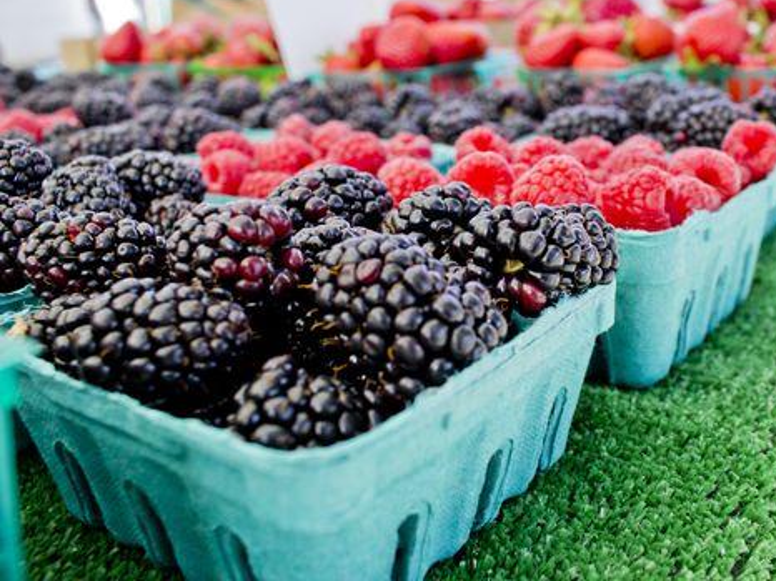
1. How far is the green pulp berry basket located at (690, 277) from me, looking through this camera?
39.7 centimeters
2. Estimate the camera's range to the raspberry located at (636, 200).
38.5 centimeters
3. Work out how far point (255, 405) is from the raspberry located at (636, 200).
15.0 centimeters
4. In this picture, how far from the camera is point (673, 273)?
38.3 centimeters
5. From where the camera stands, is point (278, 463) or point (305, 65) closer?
point (278, 463)
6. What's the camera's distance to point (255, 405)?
28.3 centimeters
